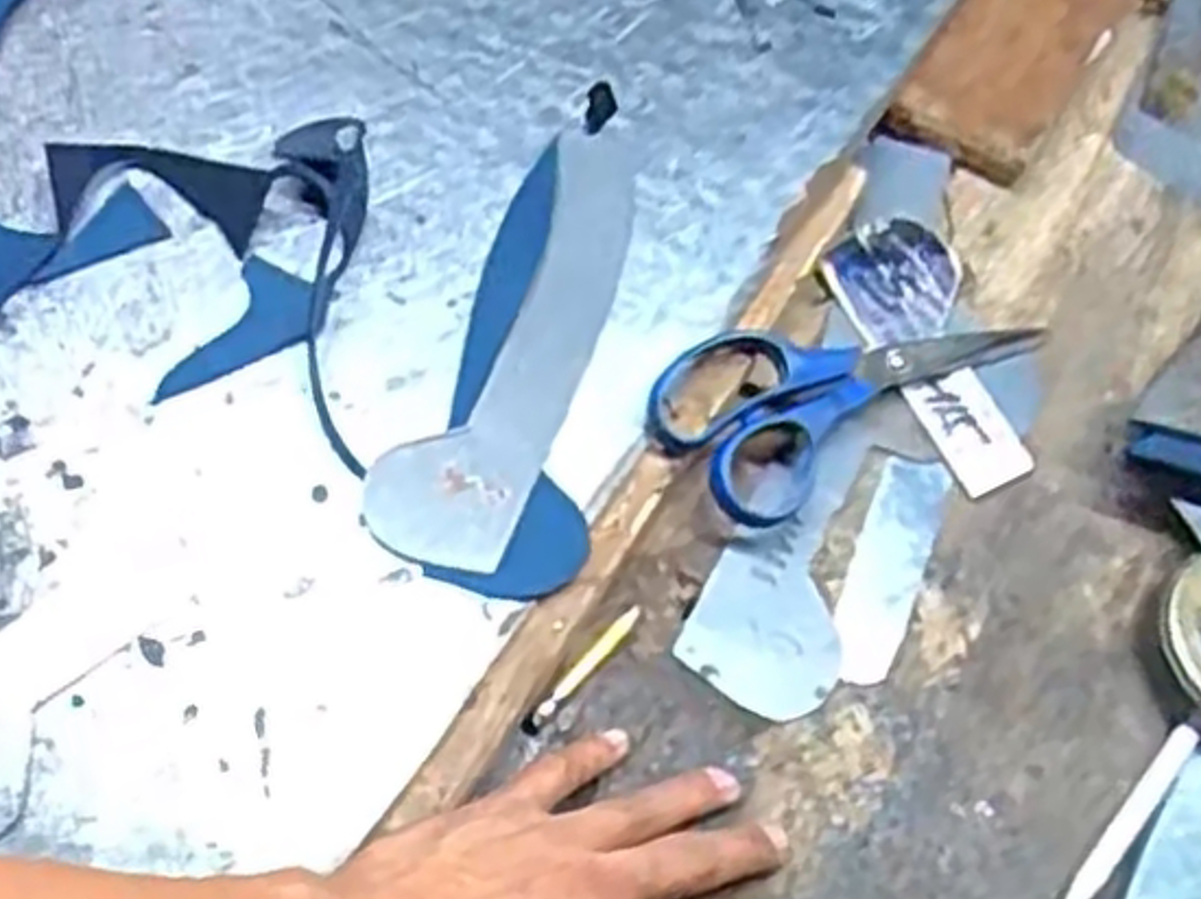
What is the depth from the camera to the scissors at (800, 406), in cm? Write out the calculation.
Edge pixels: (744, 531), (1032, 328)
Actual span across the line of sight ≈ 13.8 cm
Span in the image = √((1032 - 744)² + (531 - 328)²) = 352 px
Focal length ≈ 1330 px
Distance from the camera = focal length × actual span / span in the image = 1330 × 13.8 / 352 = 52.1 cm
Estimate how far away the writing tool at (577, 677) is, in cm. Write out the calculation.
Edge pixels: (640, 606), (529, 731)
Actual span across the line of sight ≈ 6.1 cm
Span in the image = √((640 - 529)² + (731 - 606)²) = 167 px
Distance from the camera = focal length × actual span / span in the image = 1330 × 6.1 / 167 = 48.6 cm
